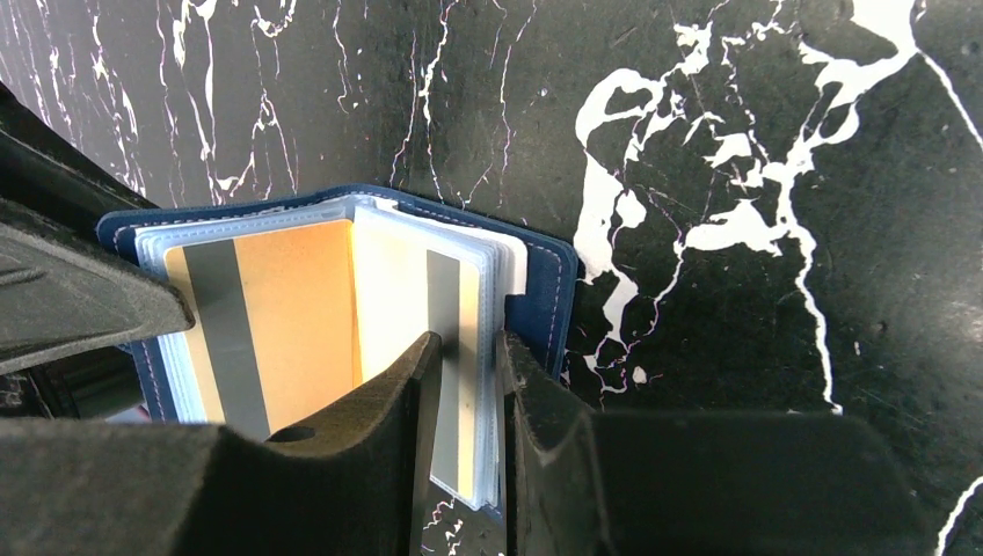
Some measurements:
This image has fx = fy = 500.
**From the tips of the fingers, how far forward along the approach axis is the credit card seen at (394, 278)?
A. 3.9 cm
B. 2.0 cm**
B

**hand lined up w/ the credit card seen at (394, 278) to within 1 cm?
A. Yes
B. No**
B

